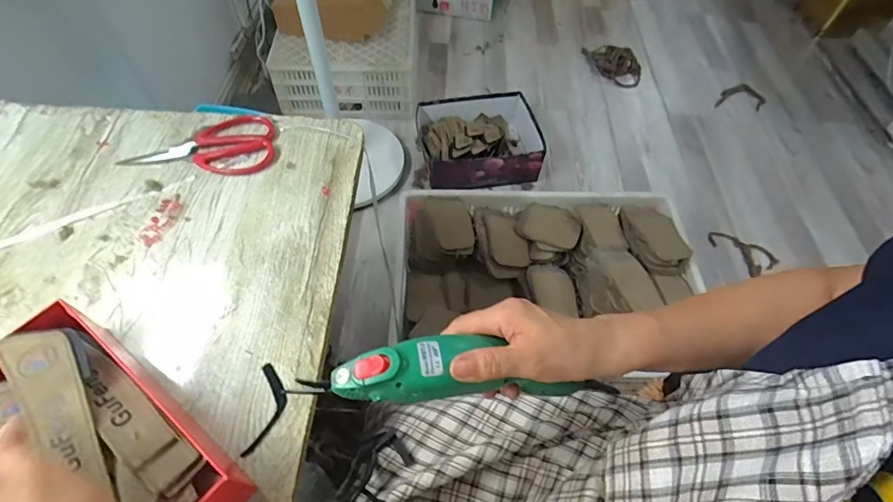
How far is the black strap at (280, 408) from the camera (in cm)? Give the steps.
Endpoints: (269, 363), (246, 457)
True span ≈ 8.7 cm
Span in pixels = √((269 - 246)² + (457 - 363)²) = 97 px
Focal length ≈ 440 px
Depth = focal length × true span / span in pixels = 440 × 8.7 / 97 = 39.5 cm
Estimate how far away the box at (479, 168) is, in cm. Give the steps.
Endpoints: (417, 140), (545, 140)
True span ≈ 36.2 cm
Span in pixels = 545 - 417 = 128 px
Depth = focal length × true span / span in pixels = 440 × 36.2 / 128 = 124.4 cm
